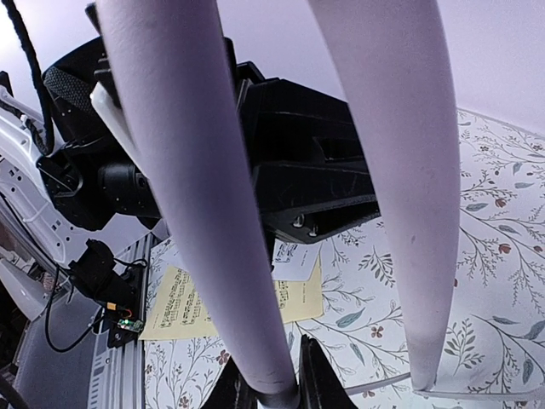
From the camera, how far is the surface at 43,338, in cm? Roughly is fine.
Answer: 52 centimetres
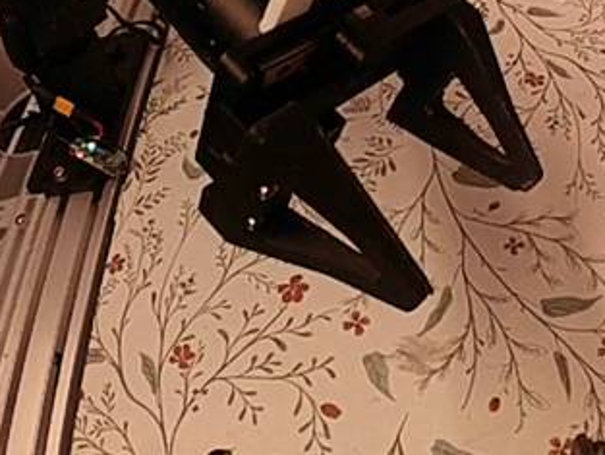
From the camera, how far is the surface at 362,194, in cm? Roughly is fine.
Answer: 21 centimetres
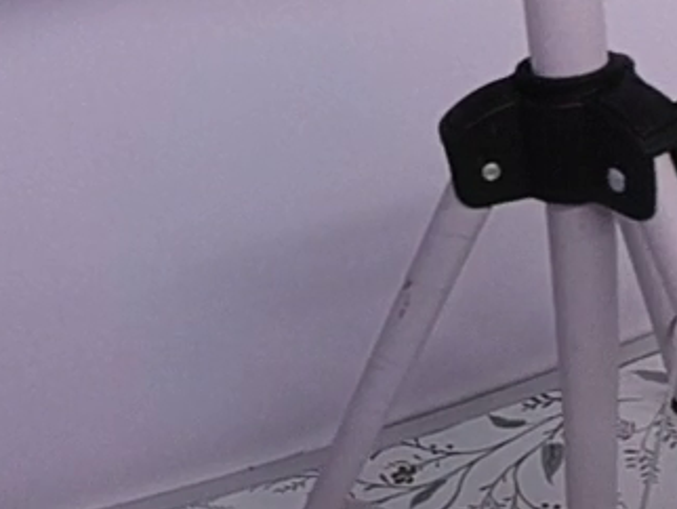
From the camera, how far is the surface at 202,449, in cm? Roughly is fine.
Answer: 48 centimetres
